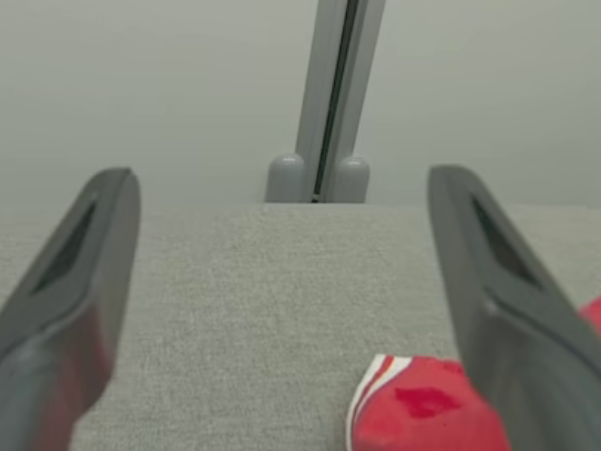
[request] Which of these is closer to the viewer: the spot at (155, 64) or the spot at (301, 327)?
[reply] The spot at (301, 327).
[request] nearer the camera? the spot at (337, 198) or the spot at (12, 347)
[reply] The spot at (12, 347).
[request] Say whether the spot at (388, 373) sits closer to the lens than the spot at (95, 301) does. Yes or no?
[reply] No.
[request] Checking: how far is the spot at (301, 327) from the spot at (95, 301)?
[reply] 27.0 centimeters.
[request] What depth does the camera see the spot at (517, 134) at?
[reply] 82.0 centimeters.
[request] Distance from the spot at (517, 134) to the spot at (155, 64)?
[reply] 41.1 centimeters.
